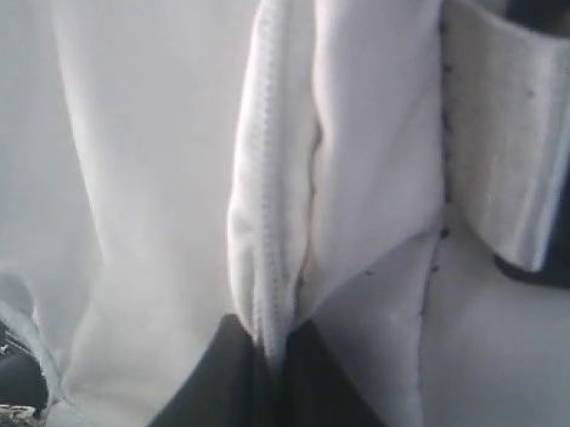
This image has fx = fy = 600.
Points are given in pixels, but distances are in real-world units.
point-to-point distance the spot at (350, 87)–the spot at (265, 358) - 0.049 metres
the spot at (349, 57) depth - 0.103 metres
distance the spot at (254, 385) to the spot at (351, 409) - 0.022 metres
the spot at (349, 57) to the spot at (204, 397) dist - 0.060 metres
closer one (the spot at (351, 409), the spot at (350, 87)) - the spot at (351, 409)
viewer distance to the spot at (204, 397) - 0.085 metres
